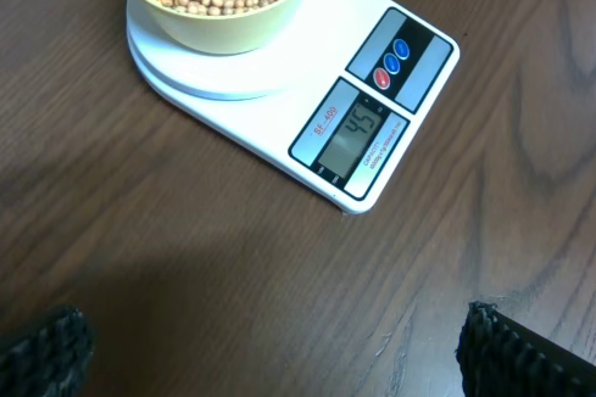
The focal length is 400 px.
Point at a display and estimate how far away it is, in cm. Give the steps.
Location: (343, 152)
Edge pixels: (337, 131), (364, 148)
Size in pixels = sqrt((364 - 337)**2 + (148 - 131)**2) = 32 px
True size ~ 2.0 cm
Depth = focal length * true size / size in pixels = 400 * 2.0 / 32 = 25.0 cm
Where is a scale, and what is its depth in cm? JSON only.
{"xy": [321, 99], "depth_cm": 25.5}
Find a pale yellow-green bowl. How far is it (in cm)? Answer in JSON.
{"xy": [218, 34], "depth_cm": 21.6}
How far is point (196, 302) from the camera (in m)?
0.230
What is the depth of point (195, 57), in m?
0.247
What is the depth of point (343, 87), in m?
0.259
